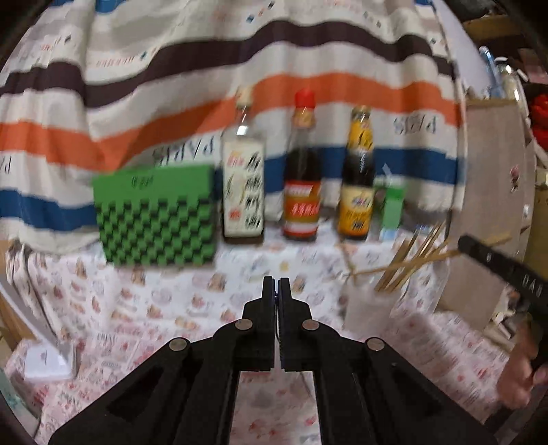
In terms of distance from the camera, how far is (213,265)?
0.991 ft

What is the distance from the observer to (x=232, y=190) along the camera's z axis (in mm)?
306

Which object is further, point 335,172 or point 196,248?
point 335,172

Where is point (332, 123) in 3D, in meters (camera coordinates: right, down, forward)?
(0.106, -0.185, 0.328)

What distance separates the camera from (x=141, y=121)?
0.829 ft

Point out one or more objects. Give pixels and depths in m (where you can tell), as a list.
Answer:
- patterned tablecloth [178, 308]: 0.310 m
- clear cup [368, 308]

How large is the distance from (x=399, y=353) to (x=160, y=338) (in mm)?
408

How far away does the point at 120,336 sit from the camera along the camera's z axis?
0.880ft

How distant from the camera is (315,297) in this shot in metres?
0.360

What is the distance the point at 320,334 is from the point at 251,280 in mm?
259

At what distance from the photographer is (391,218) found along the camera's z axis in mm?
363

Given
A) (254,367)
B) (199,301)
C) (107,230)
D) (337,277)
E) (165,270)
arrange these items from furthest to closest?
(337,277)
(199,301)
(165,270)
(107,230)
(254,367)

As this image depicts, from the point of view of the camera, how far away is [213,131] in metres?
0.354

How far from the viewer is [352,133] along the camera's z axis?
1.056 ft

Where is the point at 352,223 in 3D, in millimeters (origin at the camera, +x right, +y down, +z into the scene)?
(141, -10, 355)

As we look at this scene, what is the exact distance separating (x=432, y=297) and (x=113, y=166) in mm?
774

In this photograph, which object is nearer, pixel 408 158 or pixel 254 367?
pixel 254 367

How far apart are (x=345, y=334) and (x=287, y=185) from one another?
28.0cm
